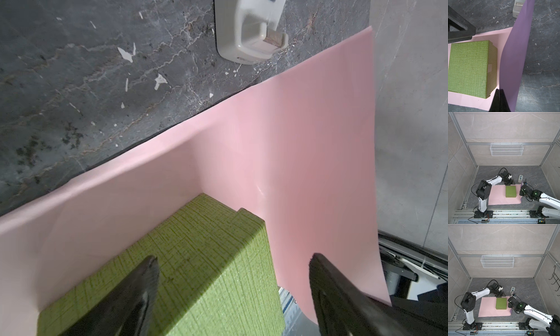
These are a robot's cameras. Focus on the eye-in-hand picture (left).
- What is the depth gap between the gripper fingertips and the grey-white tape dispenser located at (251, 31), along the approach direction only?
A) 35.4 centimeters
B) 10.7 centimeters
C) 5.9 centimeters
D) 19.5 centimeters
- B) 10.7 centimeters
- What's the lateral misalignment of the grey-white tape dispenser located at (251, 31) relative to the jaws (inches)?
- 0.6 inches to the right
